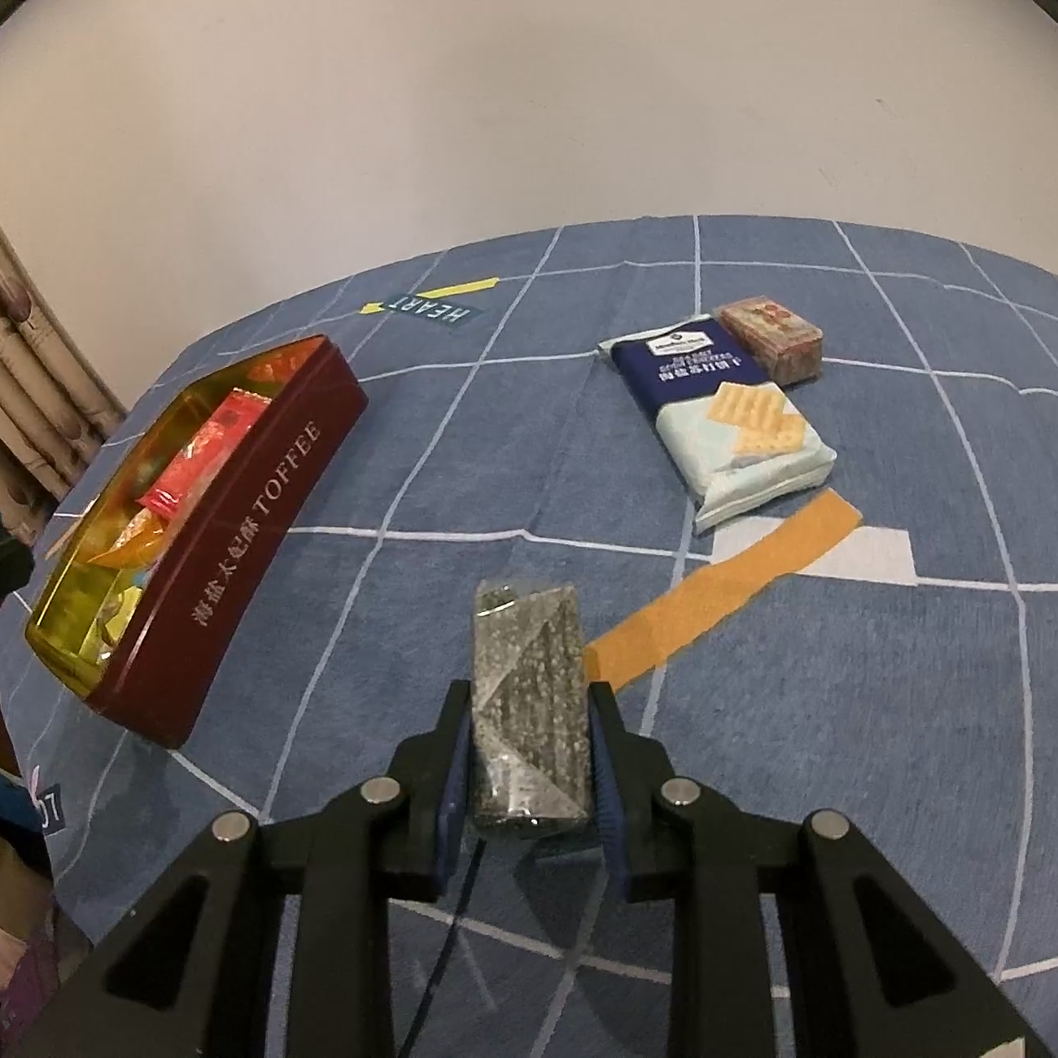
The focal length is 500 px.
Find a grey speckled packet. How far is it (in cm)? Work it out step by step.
Pixel: (530, 677)
Endpoints: (472, 708), (587, 709)
Size in pixels = sqrt((587 - 472)^2 + (709 - 708)^2) = 115 px
Real size: about 2.6 cm
Depth = focal length * real size / size in pixels = 500 * 2.6 / 115 = 11.3 cm
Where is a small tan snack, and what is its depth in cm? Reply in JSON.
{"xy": [774, 336], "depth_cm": 18.2}
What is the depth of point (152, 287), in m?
0.560
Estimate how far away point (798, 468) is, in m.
0.151
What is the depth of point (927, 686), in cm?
10.8
